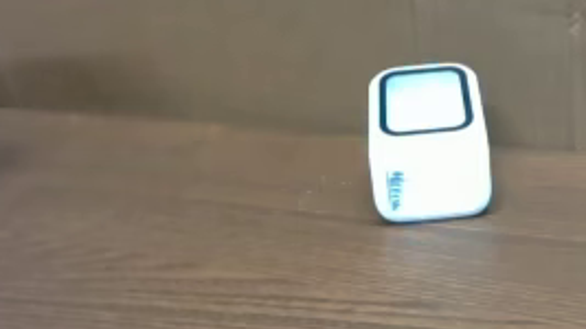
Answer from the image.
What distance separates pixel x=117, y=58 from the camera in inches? 36 inches
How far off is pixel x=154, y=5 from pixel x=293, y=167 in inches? 11 inches
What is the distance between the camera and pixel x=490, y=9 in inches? 24 inches
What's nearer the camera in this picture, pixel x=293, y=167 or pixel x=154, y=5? pixel x=293, y=167
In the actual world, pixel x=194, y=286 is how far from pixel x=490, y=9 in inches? 13 inches
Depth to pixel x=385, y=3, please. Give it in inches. 26 inches
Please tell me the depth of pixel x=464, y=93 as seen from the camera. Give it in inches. 22 inches
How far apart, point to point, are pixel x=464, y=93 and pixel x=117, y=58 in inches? 20 inches
